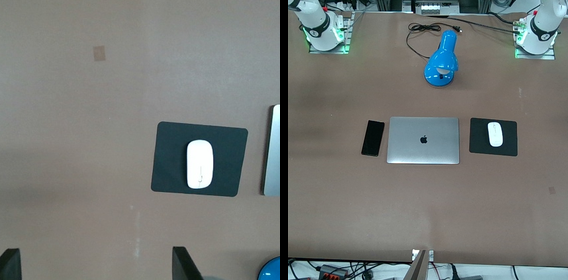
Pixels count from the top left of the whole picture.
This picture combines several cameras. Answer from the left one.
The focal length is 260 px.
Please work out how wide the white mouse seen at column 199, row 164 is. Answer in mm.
59 millimeters.
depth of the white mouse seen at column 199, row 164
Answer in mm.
567 millimeters.
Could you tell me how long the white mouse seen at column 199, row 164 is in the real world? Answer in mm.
109 millimeters.
